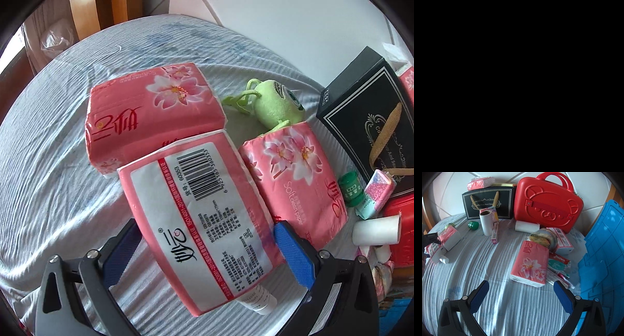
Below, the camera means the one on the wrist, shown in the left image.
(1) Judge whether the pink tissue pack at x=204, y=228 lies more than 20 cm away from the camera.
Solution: No
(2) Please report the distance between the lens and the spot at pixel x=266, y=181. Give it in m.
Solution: Approximately 0.110 m.
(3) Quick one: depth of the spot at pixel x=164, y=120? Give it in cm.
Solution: I'd say 10.9 cm.
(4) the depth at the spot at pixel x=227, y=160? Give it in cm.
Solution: It's 10.6 cm away.
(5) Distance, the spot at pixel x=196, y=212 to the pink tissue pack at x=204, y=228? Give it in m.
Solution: approx 0.010 m
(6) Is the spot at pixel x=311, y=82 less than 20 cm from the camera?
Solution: No
